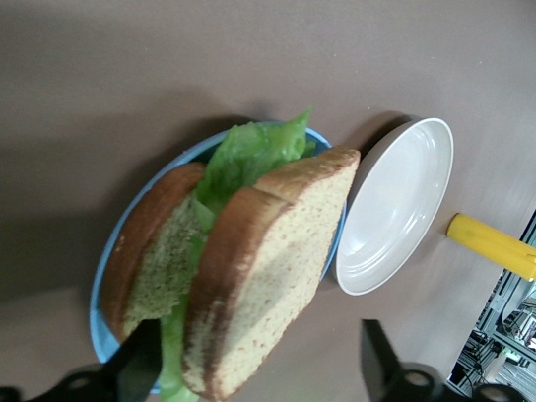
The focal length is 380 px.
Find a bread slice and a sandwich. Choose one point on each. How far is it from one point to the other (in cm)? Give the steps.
Bread slice: at (261, 263), depth ≈ 15.3 cm
Sandwich: at (220, 253), depth ≈ 14.5 cm
Offset in the image plane ≈ 1.6 cm
Depth offset = 15.3 − 14.5 = 0.8 cm
Straight-line distance = √(offset in the image plane² + depth offset²) = √(1.6² + 0.8²) = 1.8 cm
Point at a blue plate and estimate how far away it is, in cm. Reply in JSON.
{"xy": [103, 342], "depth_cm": 21.6}
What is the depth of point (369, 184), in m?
0.373
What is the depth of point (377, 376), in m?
0.122
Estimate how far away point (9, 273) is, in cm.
18.0
